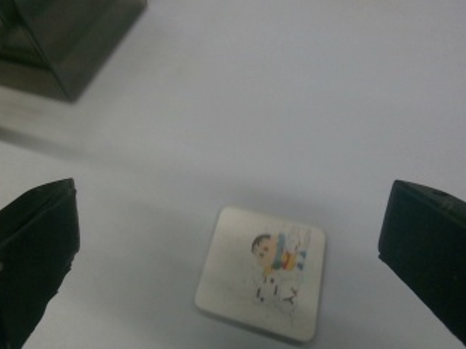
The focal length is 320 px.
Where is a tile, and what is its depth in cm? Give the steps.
Location: (261, 271)
Edges: (207, 256), (319, 288)
Span in pixels = sqrt((319 - 207)^2 + (288 - 256)^2) = 116 px
Real span: about 5.8 cm
Distance from the camera = focal length * real span / span in pixels = 320 * 5.8 / 116 = 16.0 cm
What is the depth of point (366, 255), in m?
0.167
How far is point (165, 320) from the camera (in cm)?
15.9
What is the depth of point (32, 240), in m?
0.066
